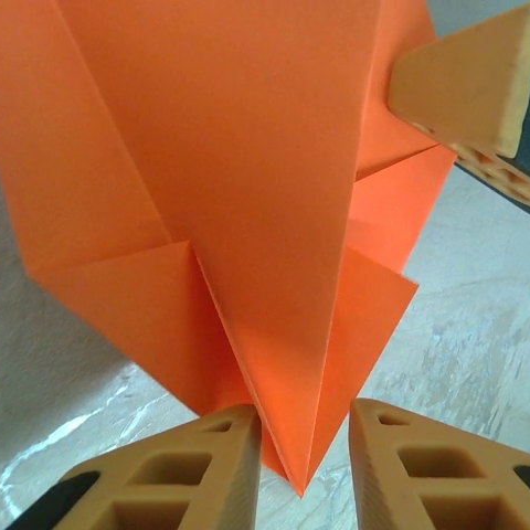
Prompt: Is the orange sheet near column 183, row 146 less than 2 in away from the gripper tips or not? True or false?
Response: False.

